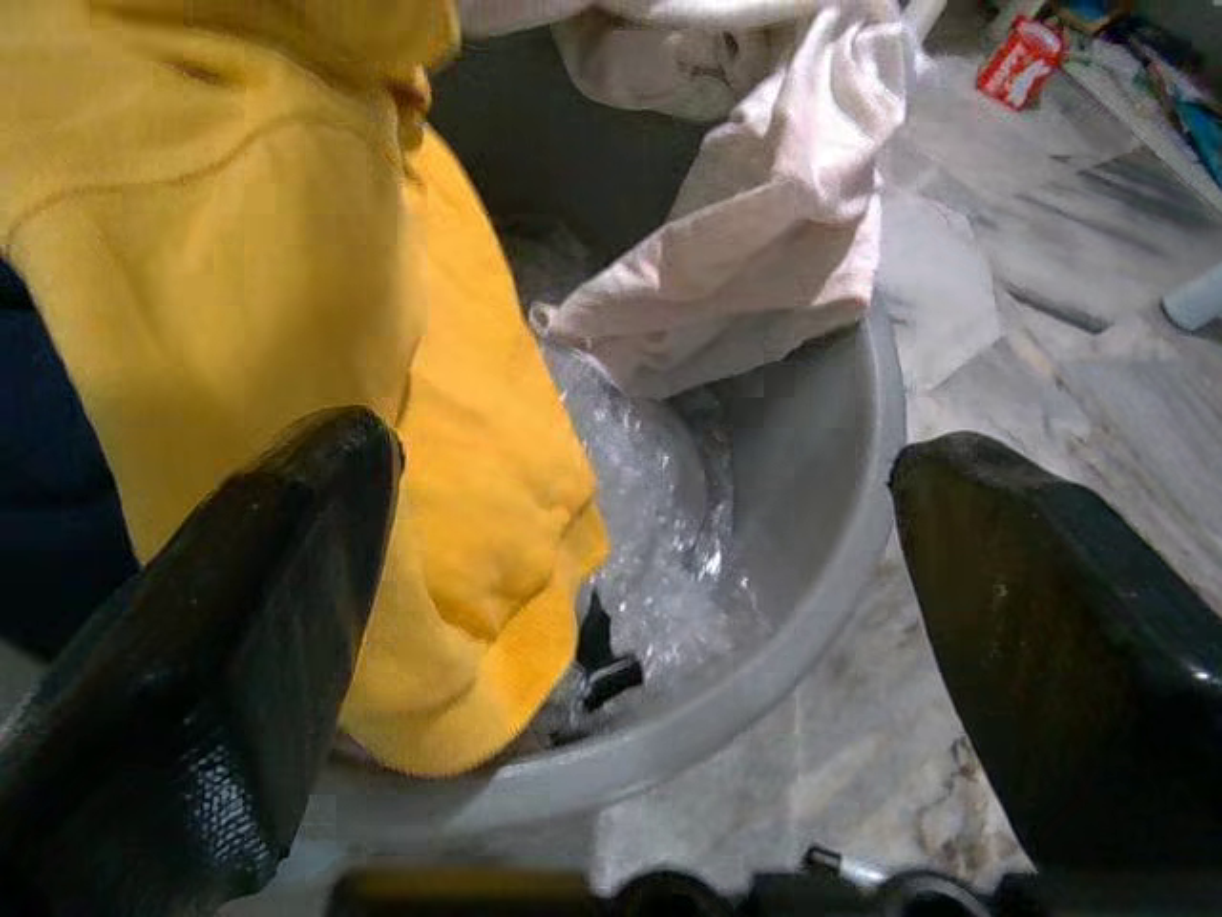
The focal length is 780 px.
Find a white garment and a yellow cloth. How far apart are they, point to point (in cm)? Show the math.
White garment: at (760, 266), depth ≈ 29.5 cm
Yellow cloth: at (226, 182), depth ≈ 15.6 cm
Difference in the image plane ≈ 13.6 cm
Depth difference = 29.5 − 15.6 = 13.9 cm
Straight-line distance = √(difference in the image plane² + depth difference²) = √(13.6² + 13.9²) = 19.4 cm
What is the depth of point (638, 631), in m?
0.27
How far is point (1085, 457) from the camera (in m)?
1.16
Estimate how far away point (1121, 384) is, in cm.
127.2
